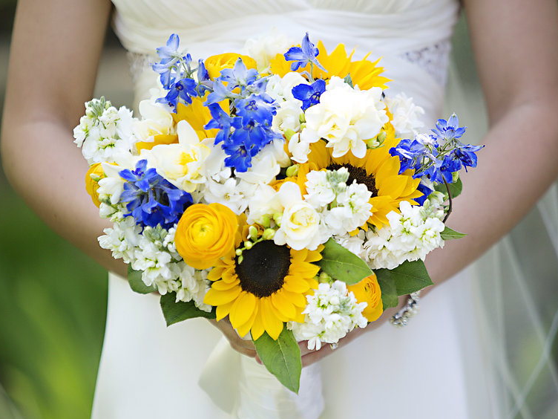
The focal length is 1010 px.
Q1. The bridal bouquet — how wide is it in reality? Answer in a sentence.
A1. The bridal bouquet is approximately 0.272 m in width.

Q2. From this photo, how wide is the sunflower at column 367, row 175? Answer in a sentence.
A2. The sunflower at column 367, row 175 is approximately 0.091 m in width.

